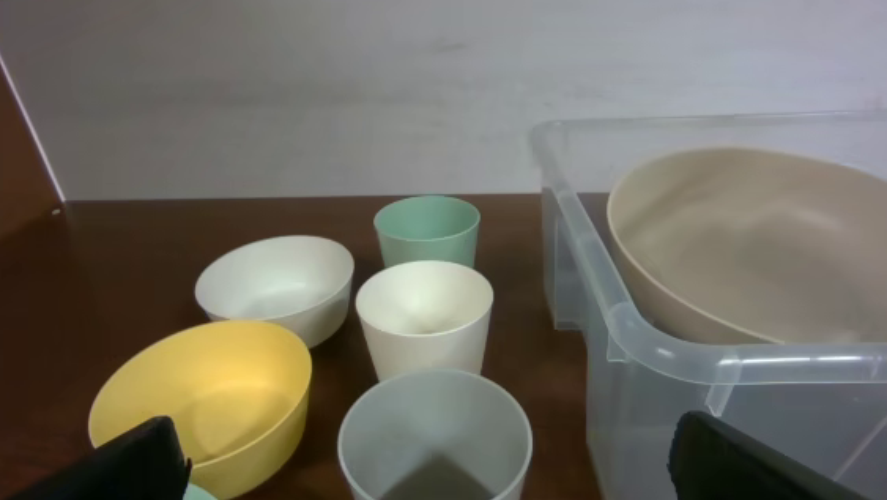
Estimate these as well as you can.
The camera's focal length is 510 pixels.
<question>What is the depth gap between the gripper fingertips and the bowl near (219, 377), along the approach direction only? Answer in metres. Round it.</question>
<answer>0.20 m.</answer>
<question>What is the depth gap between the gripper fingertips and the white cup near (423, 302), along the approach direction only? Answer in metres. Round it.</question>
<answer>0.21 m.</answer>
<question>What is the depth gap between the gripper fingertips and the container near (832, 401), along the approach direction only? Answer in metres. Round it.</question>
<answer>0.07 m.</answer>
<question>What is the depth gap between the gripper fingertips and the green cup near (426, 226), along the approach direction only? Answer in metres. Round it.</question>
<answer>0.31 m.</answer>
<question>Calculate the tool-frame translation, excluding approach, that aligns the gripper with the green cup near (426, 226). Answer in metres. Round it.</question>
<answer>Left: 0.01 m, then down: 0.08 m.</answer>
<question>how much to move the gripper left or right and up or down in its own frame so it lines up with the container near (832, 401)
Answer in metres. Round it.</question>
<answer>Right: 0.14 m, then down: 0.05 m.</answer>
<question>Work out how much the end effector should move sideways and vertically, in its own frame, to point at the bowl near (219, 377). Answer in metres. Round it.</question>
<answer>Left: 0.14 m, then down: 0.15 m.</answer>
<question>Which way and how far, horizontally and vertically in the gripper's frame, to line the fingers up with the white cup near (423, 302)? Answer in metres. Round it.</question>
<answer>Left: 0.01 m, then down: 0.10 m.</answer>
